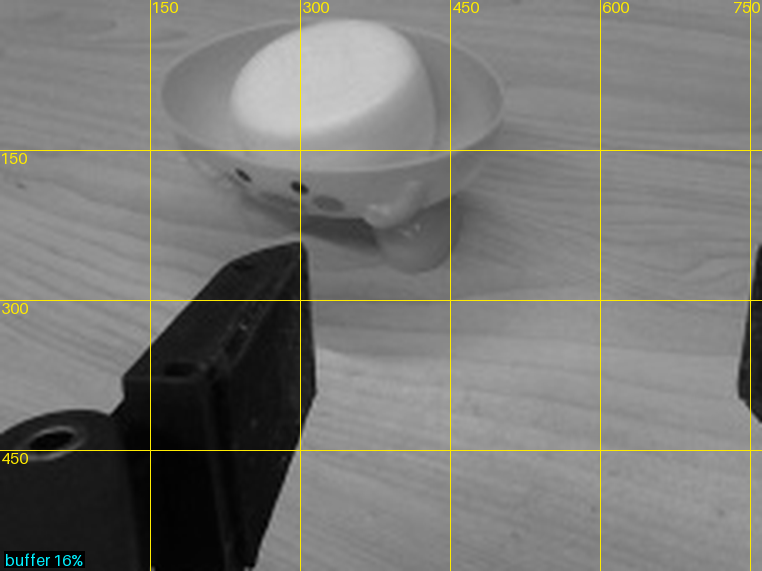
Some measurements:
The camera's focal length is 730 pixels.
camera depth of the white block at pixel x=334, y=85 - 9.0 inches.
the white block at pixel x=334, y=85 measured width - 2.5 inches.
